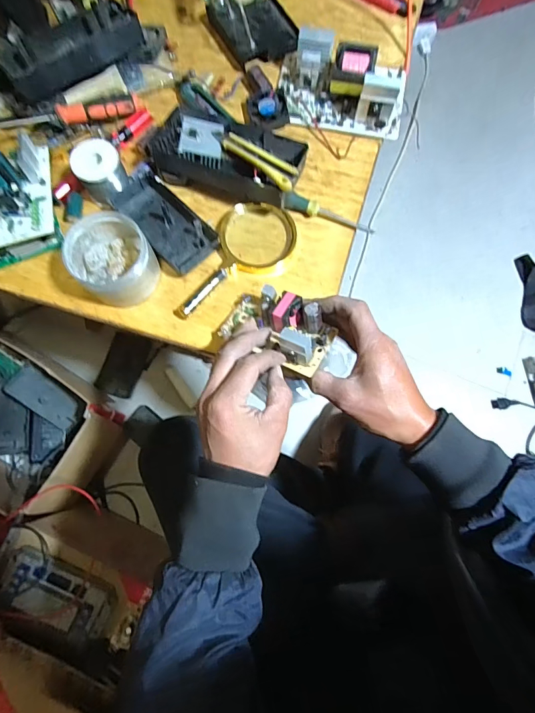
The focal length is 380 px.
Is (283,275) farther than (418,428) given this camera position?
Yes

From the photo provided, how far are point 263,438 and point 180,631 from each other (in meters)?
0.153

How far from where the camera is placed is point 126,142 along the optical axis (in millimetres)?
490

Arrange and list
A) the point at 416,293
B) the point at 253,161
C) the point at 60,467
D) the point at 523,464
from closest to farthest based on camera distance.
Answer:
the point at 523,464
the point at 253,161
the point at 60,467
the point at 416,293

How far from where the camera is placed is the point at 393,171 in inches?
42.77

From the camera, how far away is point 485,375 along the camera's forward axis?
3.216 ft

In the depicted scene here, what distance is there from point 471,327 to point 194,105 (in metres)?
0.842

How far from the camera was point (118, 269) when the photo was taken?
0.421 metres

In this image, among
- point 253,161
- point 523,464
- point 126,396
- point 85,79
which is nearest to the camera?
point 523,464

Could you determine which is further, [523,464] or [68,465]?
[68,465]

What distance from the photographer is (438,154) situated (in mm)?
1111

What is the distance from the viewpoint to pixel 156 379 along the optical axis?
967 mm

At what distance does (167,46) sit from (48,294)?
14.54 inches

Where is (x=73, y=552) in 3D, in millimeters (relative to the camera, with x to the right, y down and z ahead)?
(-308, 311, 610)

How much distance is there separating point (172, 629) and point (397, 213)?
107.7 cm

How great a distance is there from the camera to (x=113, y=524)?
2.709 ft

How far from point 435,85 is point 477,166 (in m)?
0.283

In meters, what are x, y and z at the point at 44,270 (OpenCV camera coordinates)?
(-0.261, -0.101, 0.451)

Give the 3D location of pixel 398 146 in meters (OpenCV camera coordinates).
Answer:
(0.374, -0.599, 1.095)

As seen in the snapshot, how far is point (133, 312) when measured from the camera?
0.439 meters

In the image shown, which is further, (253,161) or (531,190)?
(531,190)

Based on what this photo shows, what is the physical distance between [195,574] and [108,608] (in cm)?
40.6

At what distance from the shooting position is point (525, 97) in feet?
3.770
